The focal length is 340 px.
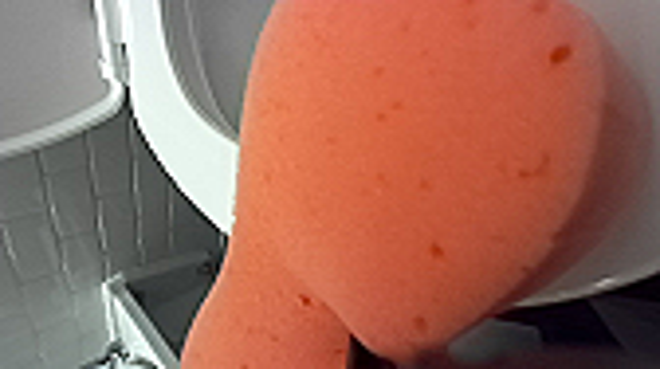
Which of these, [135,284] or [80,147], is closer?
[80,147]

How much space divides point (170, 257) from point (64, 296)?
250 millimetres

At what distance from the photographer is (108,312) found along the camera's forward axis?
876 mm

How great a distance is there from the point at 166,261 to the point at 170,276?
45mm

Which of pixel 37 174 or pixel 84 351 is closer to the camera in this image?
pixel 37 174

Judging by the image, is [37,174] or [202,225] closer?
[37,174]

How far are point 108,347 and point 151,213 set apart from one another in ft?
1.259

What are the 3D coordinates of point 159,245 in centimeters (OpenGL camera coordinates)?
(-42.8, -15.3, -90.8)

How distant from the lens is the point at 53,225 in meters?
0.691

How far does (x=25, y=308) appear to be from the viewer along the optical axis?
0.725m

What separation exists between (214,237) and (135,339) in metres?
0.349

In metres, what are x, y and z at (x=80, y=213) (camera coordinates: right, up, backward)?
(-0.507, -0.056, -0.720)

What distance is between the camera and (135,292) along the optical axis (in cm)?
88.3

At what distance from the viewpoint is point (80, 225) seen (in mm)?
732

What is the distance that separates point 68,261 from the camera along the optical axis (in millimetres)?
747

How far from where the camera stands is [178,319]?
958 millimetres

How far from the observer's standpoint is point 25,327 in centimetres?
74.4

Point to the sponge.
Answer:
(414, 178)
